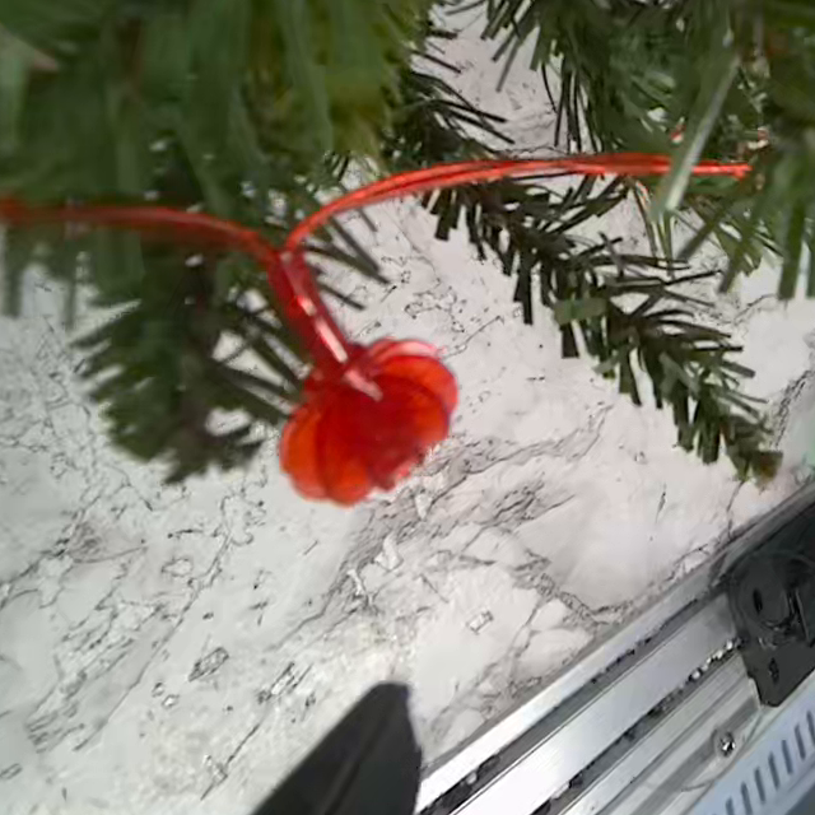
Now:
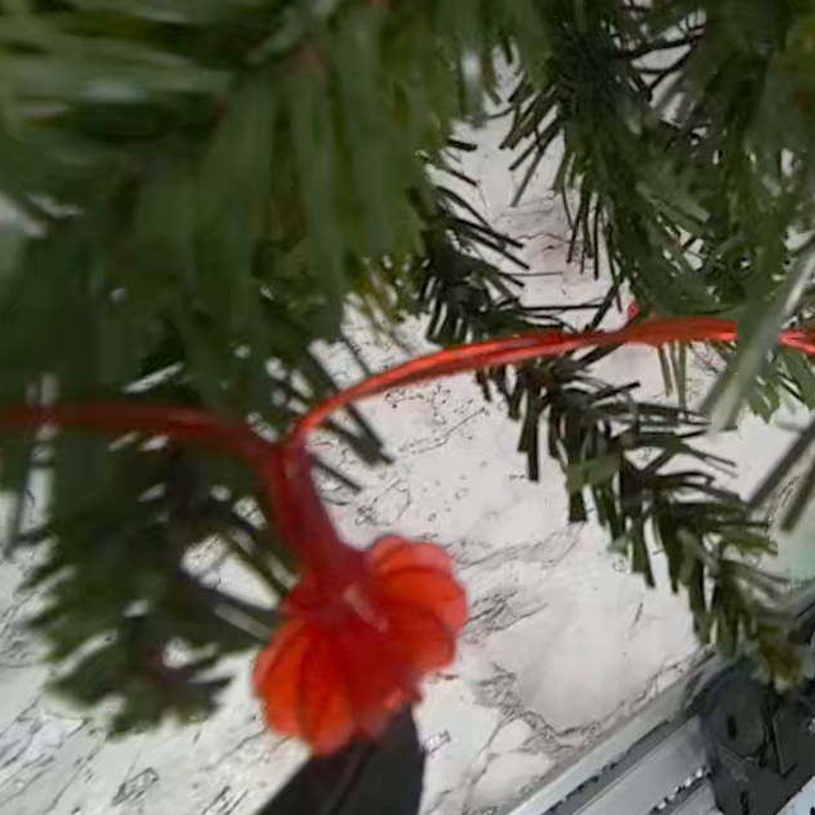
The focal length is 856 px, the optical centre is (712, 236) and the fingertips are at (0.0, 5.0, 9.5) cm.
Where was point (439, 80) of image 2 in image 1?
out of view
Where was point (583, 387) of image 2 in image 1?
[569, 240]
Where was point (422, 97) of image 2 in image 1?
out of view
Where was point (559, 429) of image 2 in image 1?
[550, 281]
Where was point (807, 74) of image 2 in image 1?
out of view
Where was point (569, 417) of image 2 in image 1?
[559, 270]
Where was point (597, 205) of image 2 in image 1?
[576, 86]
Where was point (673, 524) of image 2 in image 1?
[654, 351]
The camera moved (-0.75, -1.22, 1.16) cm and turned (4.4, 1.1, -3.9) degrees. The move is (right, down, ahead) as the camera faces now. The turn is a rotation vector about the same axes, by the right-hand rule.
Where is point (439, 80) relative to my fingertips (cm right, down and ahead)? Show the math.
In image 1: out of view, so can't triangulate
Depth by eye ≈ 9.1 cm
Right of the camera = (x - centre x) × depth / focal length = (439 - 712) × 9.1 / 856 = -2.9 cm
Down from the camera = (y - centre y) × depth / focal length = (80 - 236) × 9.1 / 856 = -1.7 cm
Offset = (right, down, depth) - fingertips = (-2.9, -1.7, 9.1) - (0.0, 5.0, 9.5) = (-2.9, -6.7, -0.4) cm
Between the fingers? no
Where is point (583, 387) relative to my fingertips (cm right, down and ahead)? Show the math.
In image 1: (569, 240)
Lens distortion: small, but non-square pixels can throw off triangulation
Depth by eye ≈ 13.7 cm
Right of the camera = (x - centre x) × depth / focal length = (583 - 712) × 13.7 / 856 = -2.1 cm
Down from the camera = (y - centre y) × depth / focal length = (387 - 236) × 13.7 / 856 = 2.4 cm
Offset = (right, down, depth) - fingertips = (-2.1, 2.4, 13.7) - (0.0, 5.0, 9.5) = (-2.1, -2.6, 4.2) cm
Between the fingers? no
